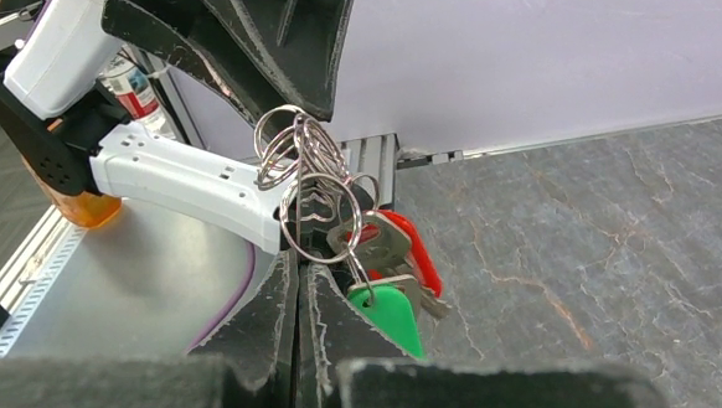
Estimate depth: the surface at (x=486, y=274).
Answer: 54.3 cm.
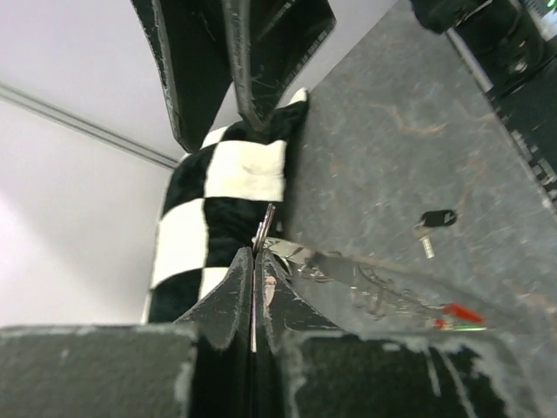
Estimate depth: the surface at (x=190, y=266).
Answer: 65.7 cm.
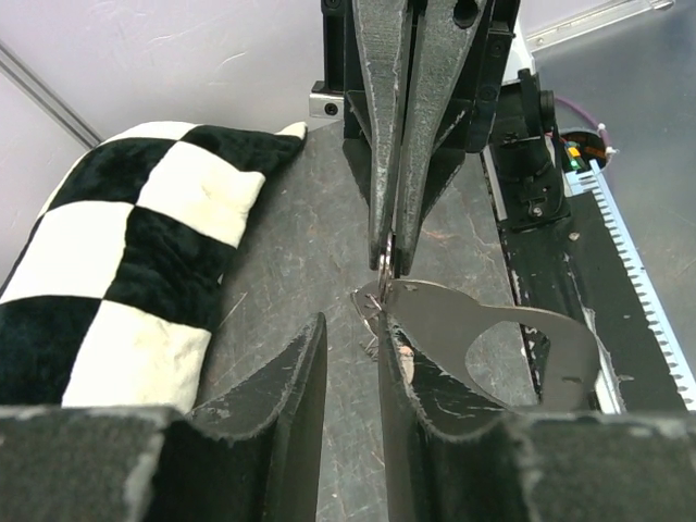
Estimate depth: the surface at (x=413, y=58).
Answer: 14.6 cm.
